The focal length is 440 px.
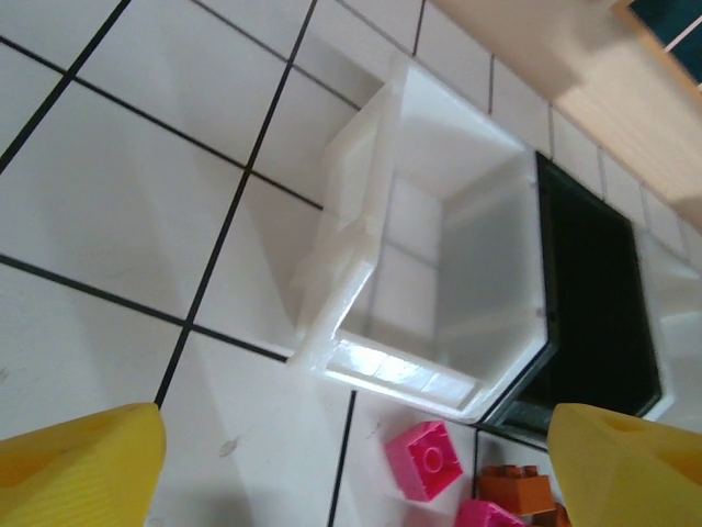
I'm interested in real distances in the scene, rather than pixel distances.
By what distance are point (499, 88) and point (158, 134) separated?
0.371 metres

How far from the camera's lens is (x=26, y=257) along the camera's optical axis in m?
0.184

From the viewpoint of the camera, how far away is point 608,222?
336 millimetres

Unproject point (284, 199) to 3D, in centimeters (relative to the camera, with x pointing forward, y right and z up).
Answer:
(26.6, -3.9, 4.1)

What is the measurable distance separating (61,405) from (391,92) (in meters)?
0.212

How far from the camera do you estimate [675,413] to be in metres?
0.367

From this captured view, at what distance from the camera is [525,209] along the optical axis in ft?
0.886

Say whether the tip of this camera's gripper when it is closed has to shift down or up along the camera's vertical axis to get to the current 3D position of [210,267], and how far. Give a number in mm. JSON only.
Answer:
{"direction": "up", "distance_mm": 34}

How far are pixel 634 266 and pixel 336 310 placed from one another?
0.842ft

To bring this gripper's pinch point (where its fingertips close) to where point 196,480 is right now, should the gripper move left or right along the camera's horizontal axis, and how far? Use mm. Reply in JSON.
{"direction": "left", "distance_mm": 69}

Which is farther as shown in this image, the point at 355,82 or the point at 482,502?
the point at 355,82

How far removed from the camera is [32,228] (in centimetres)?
18.8

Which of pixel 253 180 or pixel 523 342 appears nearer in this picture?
pixel 523 342

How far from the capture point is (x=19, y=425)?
16.5 centimetres

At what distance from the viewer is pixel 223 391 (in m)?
0.210

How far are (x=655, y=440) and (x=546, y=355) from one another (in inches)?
6.81

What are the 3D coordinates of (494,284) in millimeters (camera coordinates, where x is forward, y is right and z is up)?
(266, 89, -12)

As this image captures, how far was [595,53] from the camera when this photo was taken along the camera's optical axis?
0.468m

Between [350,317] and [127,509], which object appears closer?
[127,509]

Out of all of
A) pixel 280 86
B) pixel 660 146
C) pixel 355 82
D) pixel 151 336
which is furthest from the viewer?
pixel 660 146

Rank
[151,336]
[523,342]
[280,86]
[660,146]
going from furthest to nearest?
[660,146] → [280,86] → [523,342] → [151,336]

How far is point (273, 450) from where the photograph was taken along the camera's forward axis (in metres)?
0.213

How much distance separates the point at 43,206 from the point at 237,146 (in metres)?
0.107

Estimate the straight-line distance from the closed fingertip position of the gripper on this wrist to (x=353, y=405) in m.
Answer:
0.158

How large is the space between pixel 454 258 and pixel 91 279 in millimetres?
223

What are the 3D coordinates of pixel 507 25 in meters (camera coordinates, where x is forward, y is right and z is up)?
(0.459, 0.169, 0.256)

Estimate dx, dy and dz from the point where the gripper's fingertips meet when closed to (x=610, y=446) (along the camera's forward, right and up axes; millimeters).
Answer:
(-21, 43, 4)
